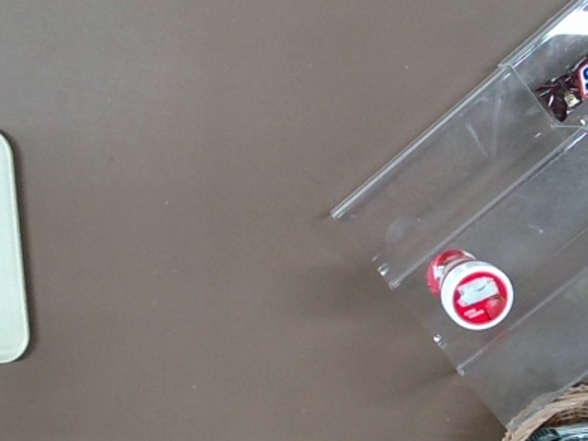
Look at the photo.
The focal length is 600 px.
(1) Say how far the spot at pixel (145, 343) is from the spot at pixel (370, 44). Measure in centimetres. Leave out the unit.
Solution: 39.0
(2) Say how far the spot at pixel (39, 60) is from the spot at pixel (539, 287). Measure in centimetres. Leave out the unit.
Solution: 55.6
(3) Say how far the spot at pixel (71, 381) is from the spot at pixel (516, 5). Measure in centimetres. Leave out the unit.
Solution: 60.3
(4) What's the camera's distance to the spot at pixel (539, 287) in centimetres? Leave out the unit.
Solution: 61.2
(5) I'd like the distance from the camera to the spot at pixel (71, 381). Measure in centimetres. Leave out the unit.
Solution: 65.1
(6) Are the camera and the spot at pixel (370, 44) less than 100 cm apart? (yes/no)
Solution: yes
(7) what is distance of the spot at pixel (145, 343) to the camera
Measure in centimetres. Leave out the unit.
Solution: 64.2
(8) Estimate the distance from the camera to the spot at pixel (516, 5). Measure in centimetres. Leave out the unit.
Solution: 58.3
